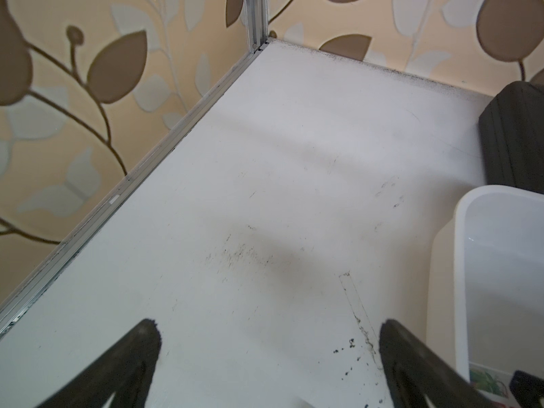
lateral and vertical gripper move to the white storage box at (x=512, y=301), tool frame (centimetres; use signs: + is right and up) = (24.0, -9.5)
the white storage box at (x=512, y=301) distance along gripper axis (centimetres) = 9.8
